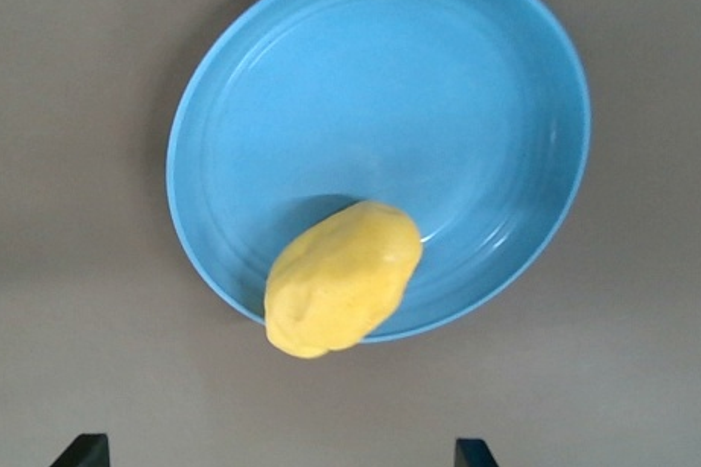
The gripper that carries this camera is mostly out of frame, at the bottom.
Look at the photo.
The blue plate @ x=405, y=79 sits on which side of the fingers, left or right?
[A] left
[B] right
B
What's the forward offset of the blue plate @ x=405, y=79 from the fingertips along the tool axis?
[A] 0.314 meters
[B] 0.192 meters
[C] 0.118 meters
C
